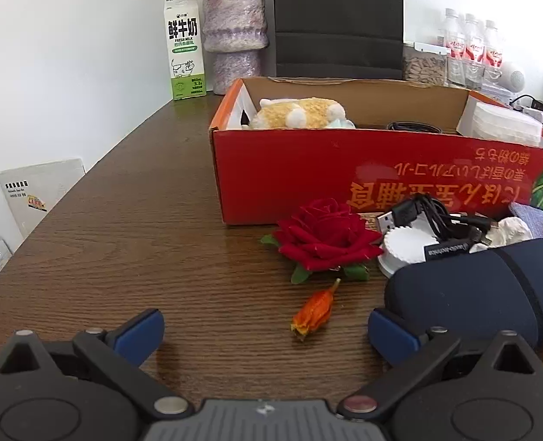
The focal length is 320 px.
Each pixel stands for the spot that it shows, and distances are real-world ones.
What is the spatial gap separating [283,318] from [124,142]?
373mm

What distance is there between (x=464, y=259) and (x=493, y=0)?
32.34 inches

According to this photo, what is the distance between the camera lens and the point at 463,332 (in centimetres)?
11.3

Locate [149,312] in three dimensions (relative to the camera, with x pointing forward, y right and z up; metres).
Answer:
(0.127, -0.052, -0.039)

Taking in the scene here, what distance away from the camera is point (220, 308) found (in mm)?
169

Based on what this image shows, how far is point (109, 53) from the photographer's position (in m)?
0.651

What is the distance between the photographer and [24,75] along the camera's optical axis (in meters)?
0.658

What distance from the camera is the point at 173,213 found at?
0.826 feet

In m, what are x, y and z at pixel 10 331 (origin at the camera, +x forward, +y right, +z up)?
(0.146, -0.165, -0.069)

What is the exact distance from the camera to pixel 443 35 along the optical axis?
568mm

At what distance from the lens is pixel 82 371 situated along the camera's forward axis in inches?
3.11

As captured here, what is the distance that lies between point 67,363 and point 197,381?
2.65 inches

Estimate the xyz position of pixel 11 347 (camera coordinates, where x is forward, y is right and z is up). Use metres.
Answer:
(0.066, -0.076, -0.037)

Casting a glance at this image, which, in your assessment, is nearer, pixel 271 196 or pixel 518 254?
pixel 518 254

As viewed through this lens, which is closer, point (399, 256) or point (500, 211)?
point (399, 256)

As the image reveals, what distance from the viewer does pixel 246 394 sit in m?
0.126

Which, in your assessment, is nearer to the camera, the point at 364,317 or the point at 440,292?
the point at 440,292

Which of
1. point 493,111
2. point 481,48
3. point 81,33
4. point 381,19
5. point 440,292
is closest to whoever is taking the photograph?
point 440,292

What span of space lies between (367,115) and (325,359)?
345mm

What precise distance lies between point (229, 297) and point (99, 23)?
792mm

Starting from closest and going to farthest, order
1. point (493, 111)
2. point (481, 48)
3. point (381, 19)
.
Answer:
1. point (493, 111)
2. point (381, 19)
3. point (481, 48)

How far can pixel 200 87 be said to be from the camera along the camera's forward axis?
0.623 m

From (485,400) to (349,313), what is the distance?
112 millimetres
